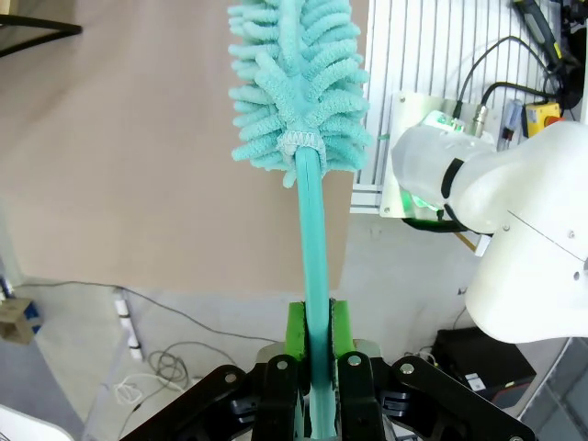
<question>Give me the depth of the teal fluffy duster at [299, 83].</question>
<answer>Looking through the camera, the teal fluffy duster at [299, 83] is about 0.128 metres away.</answer>
<question>Who's farther from the camera here, the spot at pixel [486, 265] or the spot at pixel [31, 330]?</question>
<answer>Out of the spot at pixel [486, 265] and the spot at pixel [31, 330], the one further from the camera is the spot at pixel [31, 330].</answer>
<question>Can you tell me which is farther away, the spot at pixel [542, 105] or the spot at pixel [285, 138]?</question>
<answer>Of the pair the spot at pixel [542, 105] and the spot at pixel [285, 138], the one farther out is the spot at pixel [542, 105].</answer>
